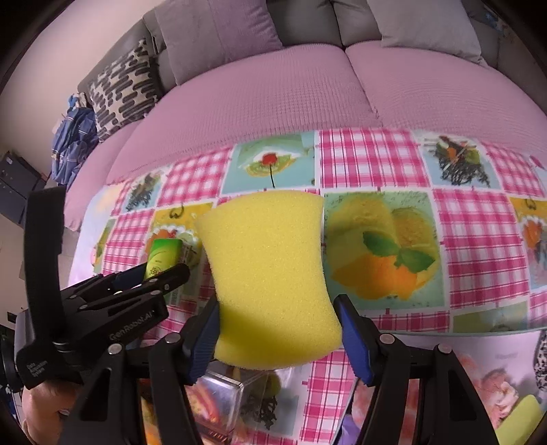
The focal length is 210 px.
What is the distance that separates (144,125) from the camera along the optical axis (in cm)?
52.6

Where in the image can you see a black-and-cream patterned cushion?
(123, 89)

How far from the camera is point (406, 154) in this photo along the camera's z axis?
19.6 centimetres

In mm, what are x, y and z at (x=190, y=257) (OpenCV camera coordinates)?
(-102, 19, 232)

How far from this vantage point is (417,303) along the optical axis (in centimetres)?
14.5

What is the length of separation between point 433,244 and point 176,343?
20.8cm

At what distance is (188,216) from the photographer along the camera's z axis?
0.257 meters

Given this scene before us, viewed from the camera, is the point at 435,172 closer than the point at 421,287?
No

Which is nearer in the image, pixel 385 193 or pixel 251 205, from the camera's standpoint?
pixel 251 205

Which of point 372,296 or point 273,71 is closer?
point 372,296

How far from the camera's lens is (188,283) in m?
0.220

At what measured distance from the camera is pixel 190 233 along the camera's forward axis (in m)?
0.246

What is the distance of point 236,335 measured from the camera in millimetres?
103

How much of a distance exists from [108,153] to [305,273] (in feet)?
3.064

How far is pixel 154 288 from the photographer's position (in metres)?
0.136

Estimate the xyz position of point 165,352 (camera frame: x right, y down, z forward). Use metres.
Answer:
(-0.043, 0.043, 0.065)

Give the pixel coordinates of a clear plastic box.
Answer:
(222, 393)

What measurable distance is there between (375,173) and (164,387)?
0.240 m

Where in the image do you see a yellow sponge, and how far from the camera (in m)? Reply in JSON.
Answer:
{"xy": [269, 274], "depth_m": 0.104}

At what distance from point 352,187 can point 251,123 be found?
226 mm
